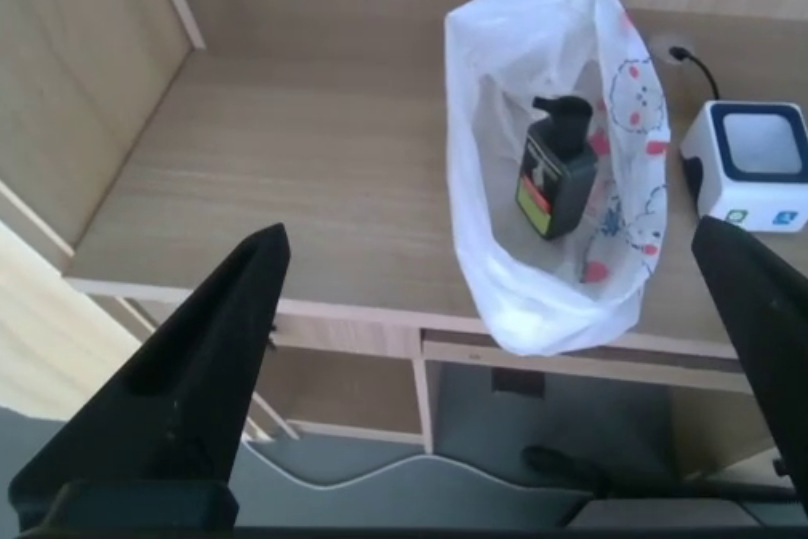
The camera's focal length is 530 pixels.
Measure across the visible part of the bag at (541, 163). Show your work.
True size ≈ 19.2 cm
Endpoints: (446, 165), (666, 161)
Apparent size = √((666 - 446)² + (165 - 161)²) = 220 px
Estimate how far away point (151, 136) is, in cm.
57.1
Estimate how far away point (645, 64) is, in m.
0.48
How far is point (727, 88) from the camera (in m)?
0.62
